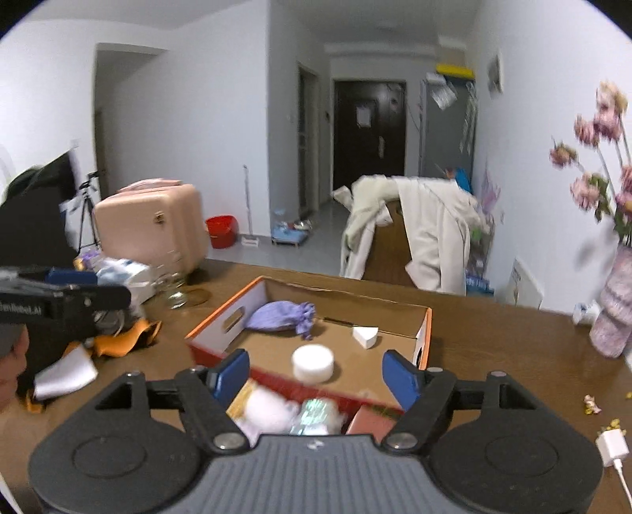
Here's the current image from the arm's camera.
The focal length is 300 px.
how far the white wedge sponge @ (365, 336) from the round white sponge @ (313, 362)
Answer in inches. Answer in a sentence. The white wedge sponge @ (365, 336) and the round white sponge @ (313, 362) are 4.5 in apart.
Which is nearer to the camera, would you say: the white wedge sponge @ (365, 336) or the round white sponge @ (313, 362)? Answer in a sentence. Looking at the white wedge sponge @ (365, 336) and the round white sponge @ (313, 362), the camera sits closer to the round white sponge.
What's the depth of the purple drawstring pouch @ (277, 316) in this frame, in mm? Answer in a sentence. Looking through the camera, the purple drawstring pouch @ (277, 316) is about 508 mm away.
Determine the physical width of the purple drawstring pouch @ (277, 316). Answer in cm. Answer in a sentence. The width of the purple drawstring pouch @ (277, 316) is 5.8 cm.
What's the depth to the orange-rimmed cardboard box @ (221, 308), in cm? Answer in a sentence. The orange-rimmed cardboard box @ (221, 308) is at a depth of 47.0 cm.
